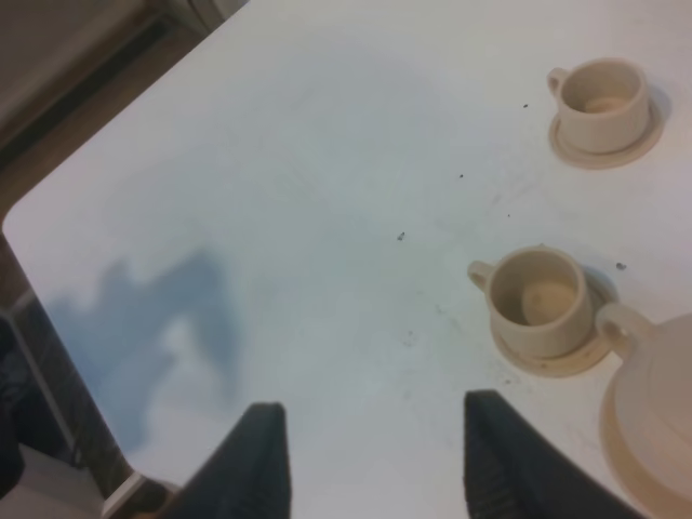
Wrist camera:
Say how far the teapot at pixel <662, 378> is from pixel <227, 90>. Answer: 54.5 centimeters
Give the depth of pixel <337, 291> relative to the camera. Answer: 48.6 centimeters
Quick one: depth of the teapot at pixel <662, 378>? Answer: 30.4 centimeters
Find the depth of pixel <596, 426>. Answer: 35.8 centimeters
What's the camera depth reading for pixel <409, 119>? Answer: 56.4 centimeters
Depth of pixel <32, 107> from the viewer? Answer: 225.2 centimeters
